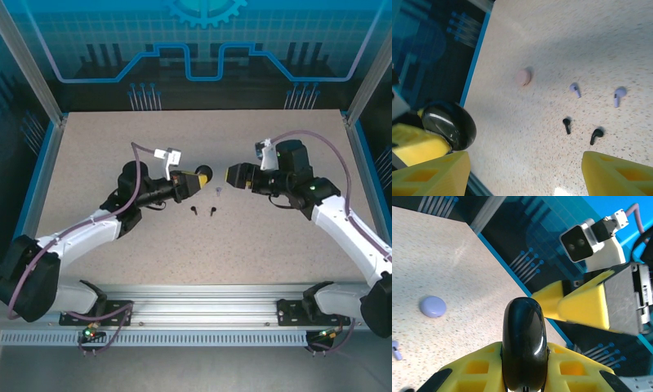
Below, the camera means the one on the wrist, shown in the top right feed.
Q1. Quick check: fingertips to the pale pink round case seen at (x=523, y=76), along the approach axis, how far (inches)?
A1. About 13.9 in.

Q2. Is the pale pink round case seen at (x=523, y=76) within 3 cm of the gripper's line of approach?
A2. No.

